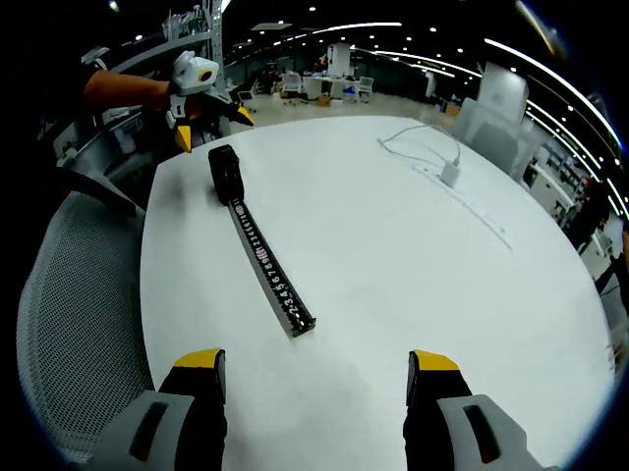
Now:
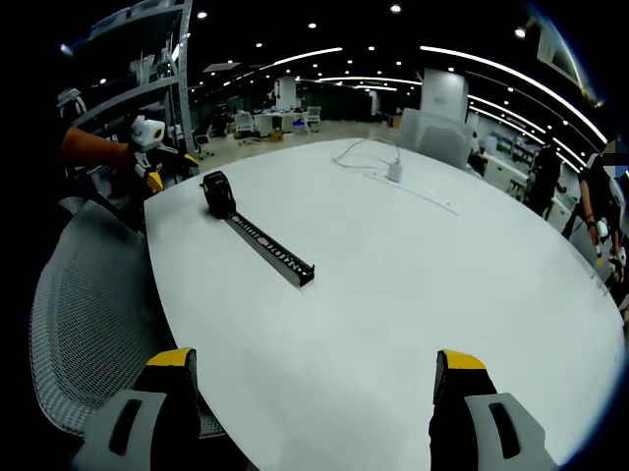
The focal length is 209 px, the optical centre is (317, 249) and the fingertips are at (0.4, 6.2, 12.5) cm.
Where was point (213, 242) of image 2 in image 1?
[209, 235]
